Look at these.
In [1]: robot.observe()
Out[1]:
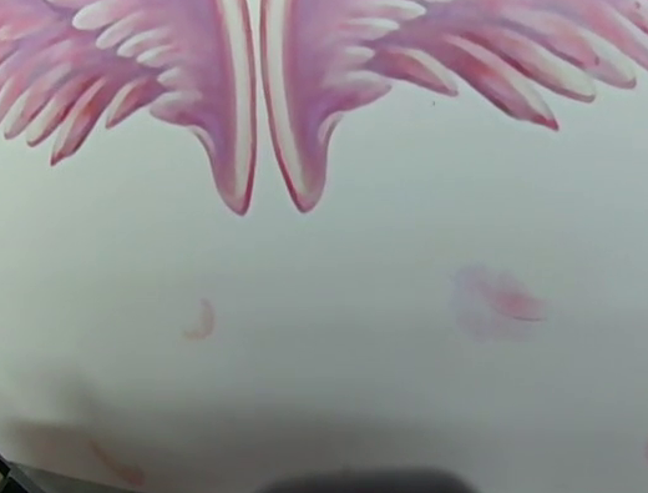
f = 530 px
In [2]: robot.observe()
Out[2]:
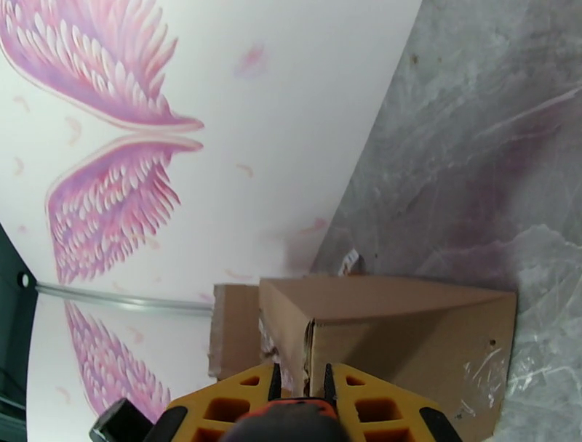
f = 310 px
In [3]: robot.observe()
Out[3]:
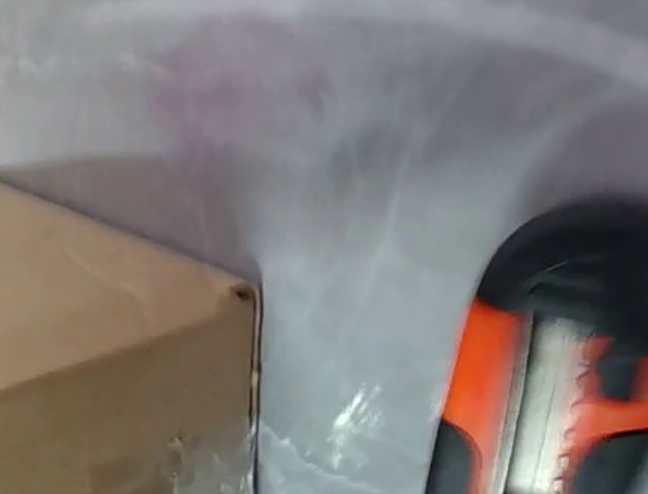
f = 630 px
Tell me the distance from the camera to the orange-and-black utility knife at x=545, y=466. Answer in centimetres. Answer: 9.8 cm
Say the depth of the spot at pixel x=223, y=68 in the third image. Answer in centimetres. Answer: 15.3 cm
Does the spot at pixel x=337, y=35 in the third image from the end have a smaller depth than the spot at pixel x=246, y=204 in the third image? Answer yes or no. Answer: no
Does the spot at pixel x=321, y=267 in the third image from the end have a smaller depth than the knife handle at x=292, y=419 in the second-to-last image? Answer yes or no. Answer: no
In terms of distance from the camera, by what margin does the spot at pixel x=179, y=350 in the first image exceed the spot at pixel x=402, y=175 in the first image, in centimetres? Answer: 7.3 cm
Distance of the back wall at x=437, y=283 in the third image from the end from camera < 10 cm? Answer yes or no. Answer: no
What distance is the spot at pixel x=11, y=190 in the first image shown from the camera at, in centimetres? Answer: 34.2 cm
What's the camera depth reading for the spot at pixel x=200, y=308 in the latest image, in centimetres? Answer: 14.5 cm
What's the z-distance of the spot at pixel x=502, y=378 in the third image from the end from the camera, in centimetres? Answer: 32.3 cm
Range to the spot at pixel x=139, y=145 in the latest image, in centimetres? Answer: 18.2 cm
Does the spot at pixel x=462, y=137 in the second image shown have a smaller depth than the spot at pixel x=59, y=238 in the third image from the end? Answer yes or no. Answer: yes
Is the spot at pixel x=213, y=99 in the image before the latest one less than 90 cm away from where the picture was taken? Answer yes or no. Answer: yes
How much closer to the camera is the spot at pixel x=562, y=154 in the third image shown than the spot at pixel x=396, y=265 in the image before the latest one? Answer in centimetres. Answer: 27.2 cm
